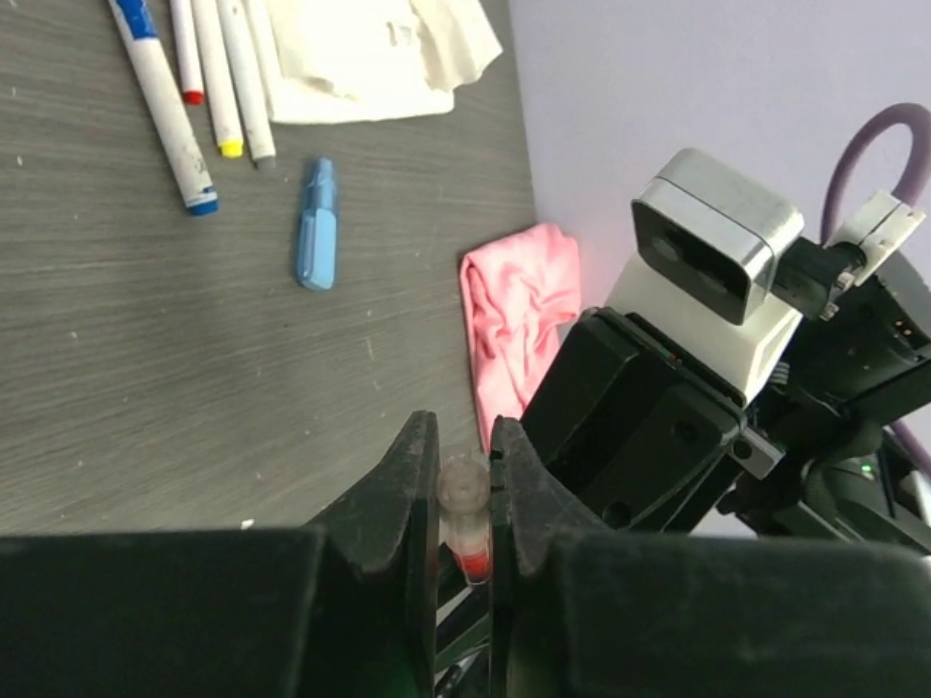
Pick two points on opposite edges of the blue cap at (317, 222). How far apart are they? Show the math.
Real size ~ 8.6 cm
Endpoints: (314, 290), (320, 157)
Size in pixels = sqrt((320 - 314)**2 + (290 - 157)**2) = 133 px
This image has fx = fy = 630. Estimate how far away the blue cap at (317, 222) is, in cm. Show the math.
Depth = focal length * real size / size in pixels = 630 * 8.6 / 133 = 40.7 cm
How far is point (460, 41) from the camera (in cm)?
49.4
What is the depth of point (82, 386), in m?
0.26
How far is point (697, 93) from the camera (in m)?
0.70
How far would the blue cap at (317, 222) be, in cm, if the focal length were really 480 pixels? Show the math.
Depth = focal length * real size / size in pixels = 480 * 8.6 / 133 = 31.0 cm
